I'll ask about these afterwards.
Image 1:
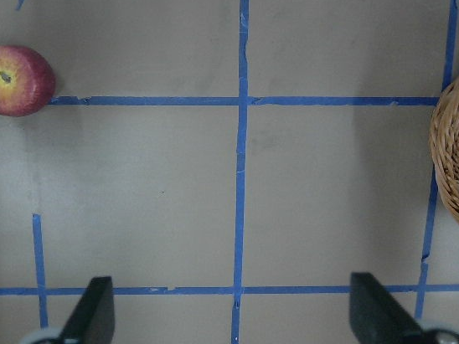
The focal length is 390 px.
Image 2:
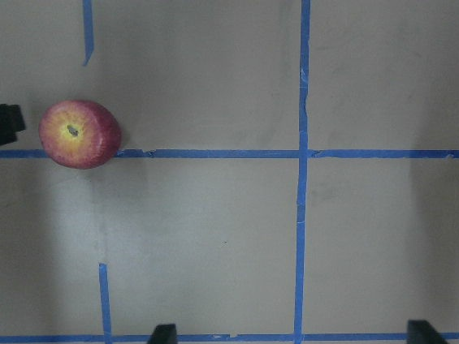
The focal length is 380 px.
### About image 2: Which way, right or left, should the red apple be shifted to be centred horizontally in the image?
right

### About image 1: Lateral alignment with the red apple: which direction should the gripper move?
left

